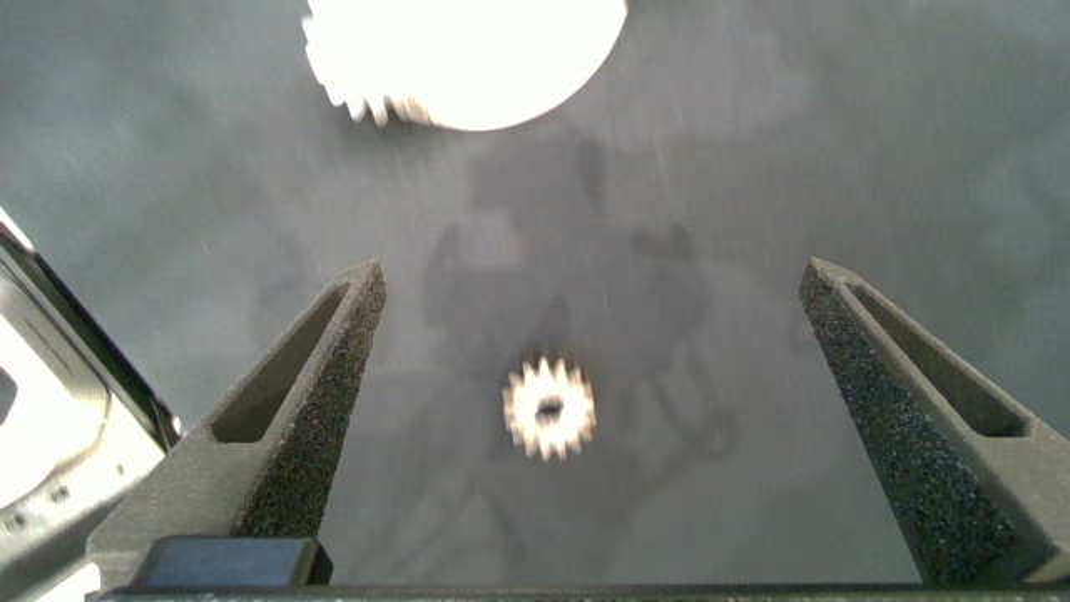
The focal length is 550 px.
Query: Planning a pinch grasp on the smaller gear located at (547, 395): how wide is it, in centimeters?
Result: 4.2 cm
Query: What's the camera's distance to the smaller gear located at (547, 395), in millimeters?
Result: 249 mm
